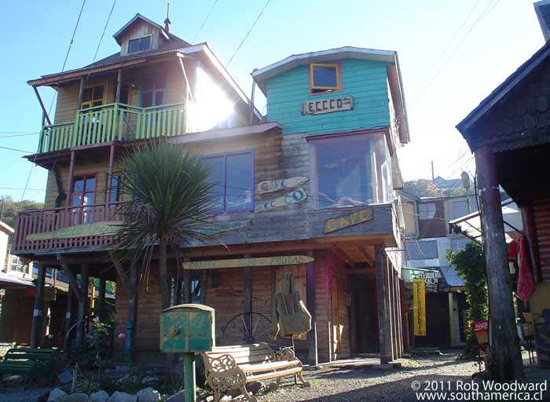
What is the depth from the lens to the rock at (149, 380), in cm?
971.1
